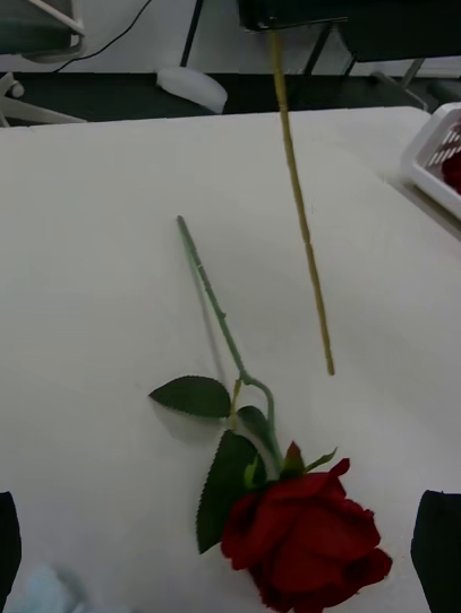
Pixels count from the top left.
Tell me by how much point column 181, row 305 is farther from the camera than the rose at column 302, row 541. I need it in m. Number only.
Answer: 0.157
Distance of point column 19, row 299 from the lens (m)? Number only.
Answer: 0.328
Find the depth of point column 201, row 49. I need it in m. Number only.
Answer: 2.322
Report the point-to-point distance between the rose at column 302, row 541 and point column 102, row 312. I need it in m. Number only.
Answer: 0.214
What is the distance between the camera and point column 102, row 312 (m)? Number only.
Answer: 0.346
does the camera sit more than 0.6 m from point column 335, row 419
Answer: nope
